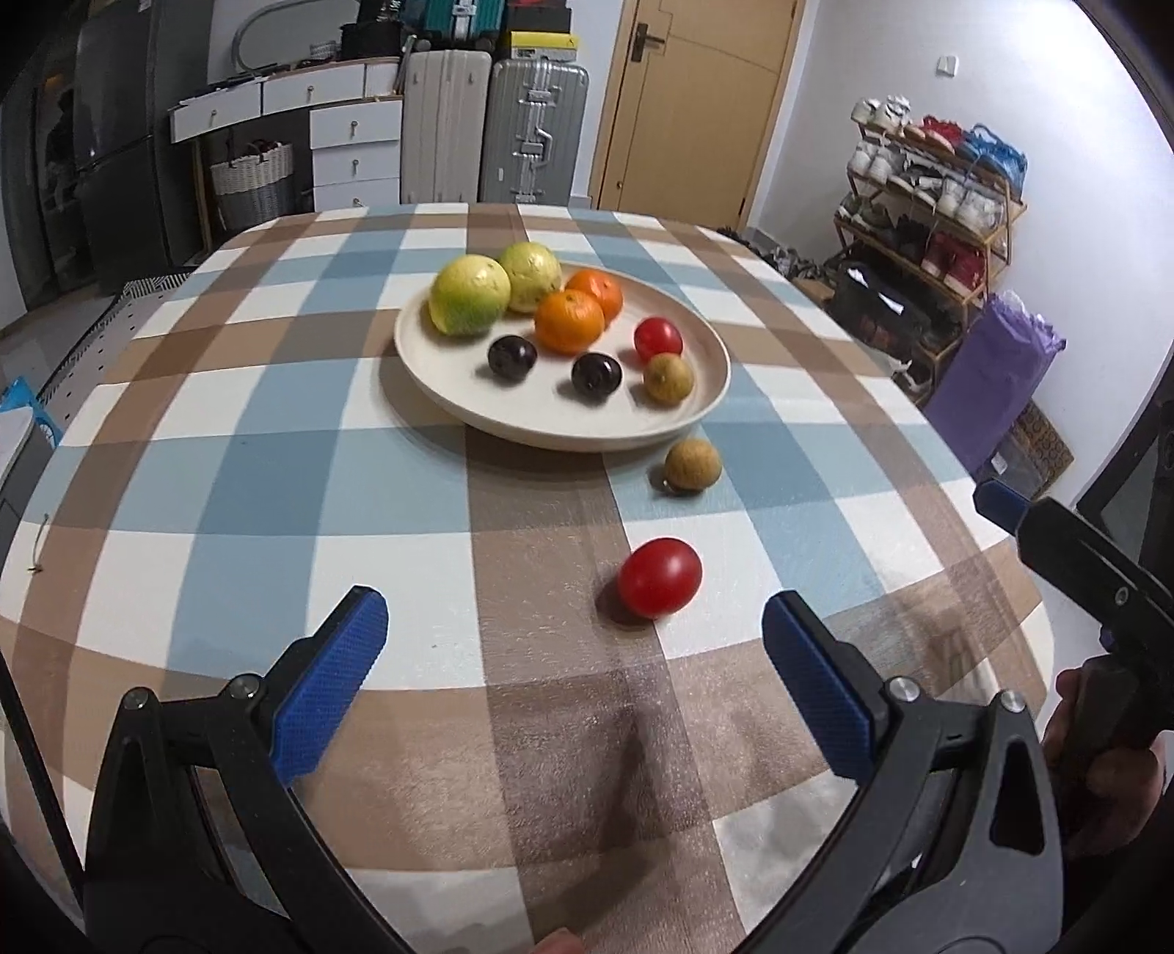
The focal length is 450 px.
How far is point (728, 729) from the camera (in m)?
0.17
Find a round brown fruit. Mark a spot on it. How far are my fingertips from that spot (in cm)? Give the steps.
Where the fingertips would meet: pixel (574, 578), depth ≈ 13.1 cm
Round brown fruit: pixel (693, 462), depth ≈ 24.6 cm
Ahead = object depth - fingertip depth = 24.6 - 13.1 = 11.5 cm
Right of the fingertips ≈ 6.6 cm
Down from the fingertips ≈ -3.3 cm
Distance = √(ahead² + right² + down²) = √(11.5² + 6.6² + (-3.3)²) = 13.7 cm
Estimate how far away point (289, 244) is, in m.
0.46
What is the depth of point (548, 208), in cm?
64.5
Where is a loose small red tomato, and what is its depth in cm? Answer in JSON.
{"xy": [658, 578], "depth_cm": 18.4}
